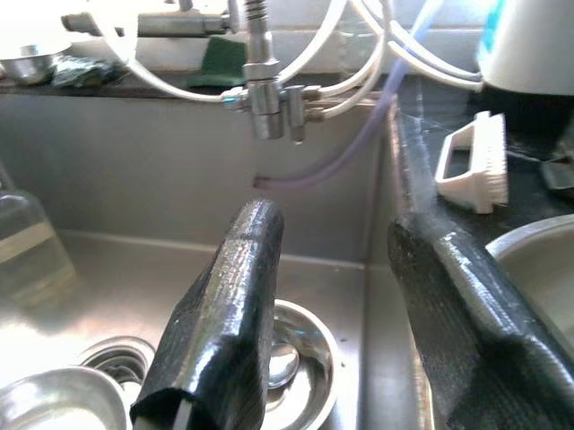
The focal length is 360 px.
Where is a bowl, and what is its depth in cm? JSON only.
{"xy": [291, 359], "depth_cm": 37.2}
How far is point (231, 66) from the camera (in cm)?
39.8
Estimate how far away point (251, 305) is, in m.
0.060
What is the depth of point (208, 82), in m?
0.381
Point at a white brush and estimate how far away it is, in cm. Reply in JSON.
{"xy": [475, 161], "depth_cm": 19.1}
